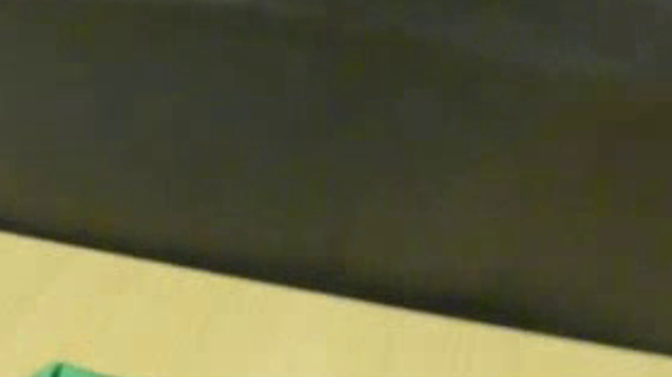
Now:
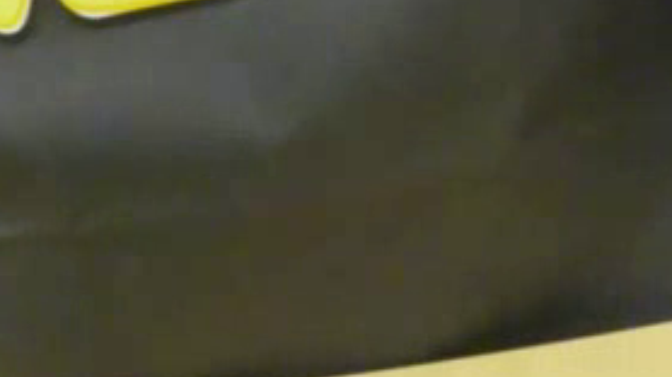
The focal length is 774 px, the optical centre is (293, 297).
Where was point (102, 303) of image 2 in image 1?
[336, 147]
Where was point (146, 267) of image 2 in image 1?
[428, 116]
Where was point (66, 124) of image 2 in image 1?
out of view
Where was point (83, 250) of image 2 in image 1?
[344, 62]
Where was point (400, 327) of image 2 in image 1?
out of view
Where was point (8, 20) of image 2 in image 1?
out of view
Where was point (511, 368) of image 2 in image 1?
out of view
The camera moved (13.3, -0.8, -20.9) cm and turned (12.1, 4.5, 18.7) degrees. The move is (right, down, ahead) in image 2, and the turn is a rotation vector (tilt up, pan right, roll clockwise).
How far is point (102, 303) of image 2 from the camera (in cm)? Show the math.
Match in image 1: (336, 147)
Lens distortion: too large to triangulate
Estimated depth ≈ 63.3 cm
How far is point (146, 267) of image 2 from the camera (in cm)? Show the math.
Match in image 1: (428, 116)
Lens distortion: too large to triangulate
Estimated depth ≈ 61.5 cm
